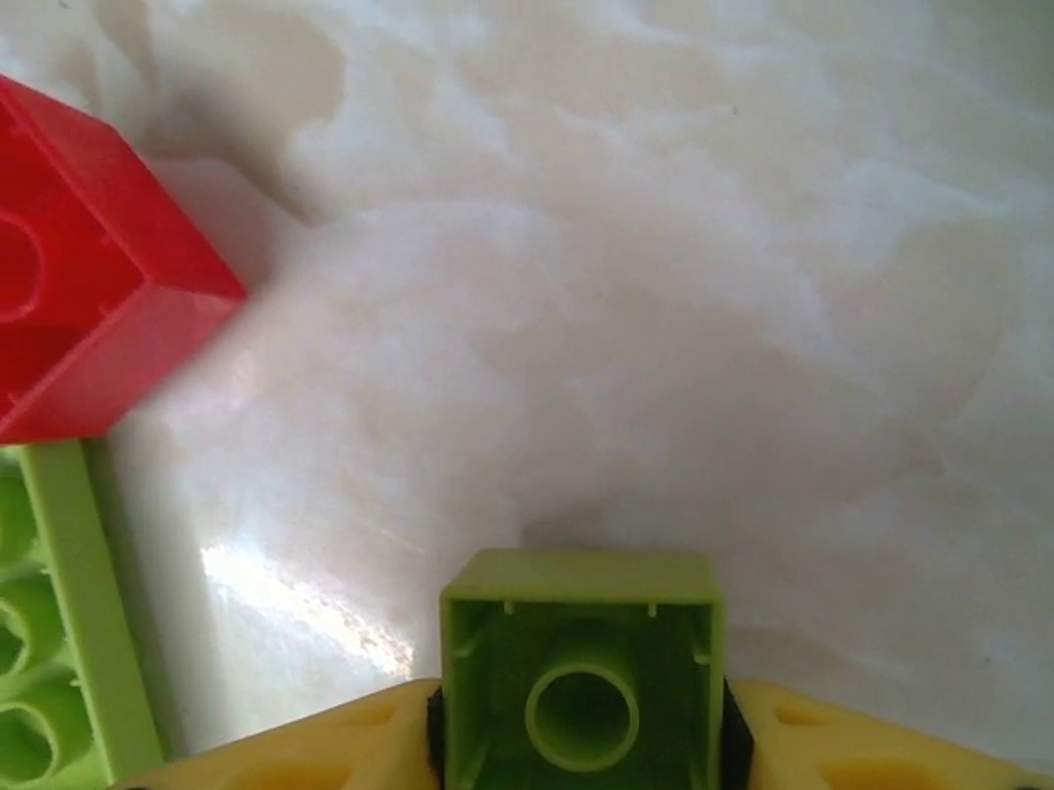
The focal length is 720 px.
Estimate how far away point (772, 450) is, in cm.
9.9
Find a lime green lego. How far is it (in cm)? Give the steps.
Location: (585, 656)
Edge pixels: (447, 702), (722, 706)
Apparent size = √((722 − 447)² + (706 − 702)²) = 275 px
True size ≈ 3.3 cm
Distance = focal length × true size ÷ apparent size = 720 × 3.3 ÷ 275 = 8.6 cm
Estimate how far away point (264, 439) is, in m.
0.11
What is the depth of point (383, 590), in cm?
10.7
